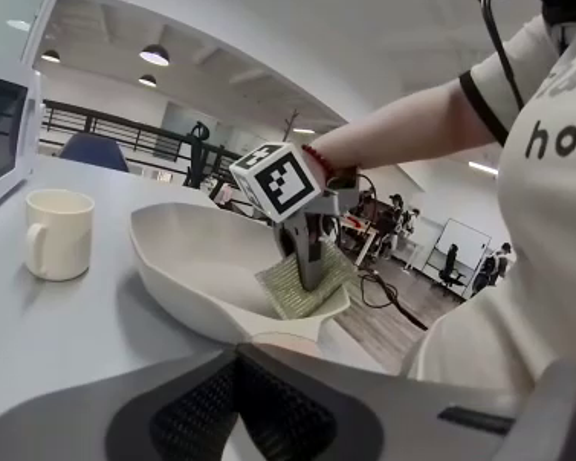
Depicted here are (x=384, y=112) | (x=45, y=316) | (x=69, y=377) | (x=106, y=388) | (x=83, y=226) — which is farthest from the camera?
(x=384, y=112)

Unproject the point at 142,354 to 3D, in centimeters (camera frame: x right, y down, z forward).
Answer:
(-13.9, 12.7, 18.1)

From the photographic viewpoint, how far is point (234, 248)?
0.444m

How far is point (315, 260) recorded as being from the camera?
303mm

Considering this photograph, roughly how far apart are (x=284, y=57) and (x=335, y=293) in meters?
3.196

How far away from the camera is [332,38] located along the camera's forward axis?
2.707 m

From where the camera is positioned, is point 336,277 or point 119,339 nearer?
point 119,339

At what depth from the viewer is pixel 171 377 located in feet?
0.217

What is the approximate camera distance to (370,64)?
3283 mm

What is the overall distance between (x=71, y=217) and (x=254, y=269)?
335 mm

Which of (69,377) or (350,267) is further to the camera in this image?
(350,267)

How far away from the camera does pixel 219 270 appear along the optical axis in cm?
40.6

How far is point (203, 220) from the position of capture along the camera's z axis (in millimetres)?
407

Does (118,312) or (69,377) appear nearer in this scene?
(69,377)

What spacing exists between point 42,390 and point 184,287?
0.153 metres

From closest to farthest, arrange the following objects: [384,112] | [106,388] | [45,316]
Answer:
[106,388] < [45,316] < [384,112]

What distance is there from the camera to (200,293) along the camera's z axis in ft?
0.601

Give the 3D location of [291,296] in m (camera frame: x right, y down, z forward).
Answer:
(0.006, 0.093, 0.321)

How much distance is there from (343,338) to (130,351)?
0.327 m

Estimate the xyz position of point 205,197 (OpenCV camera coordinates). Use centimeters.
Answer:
(-32.9, -13.6, 88.3)

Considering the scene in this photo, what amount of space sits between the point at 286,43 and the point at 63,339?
3.368 metres

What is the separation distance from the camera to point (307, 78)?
115.31 inches

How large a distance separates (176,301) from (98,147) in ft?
4.685
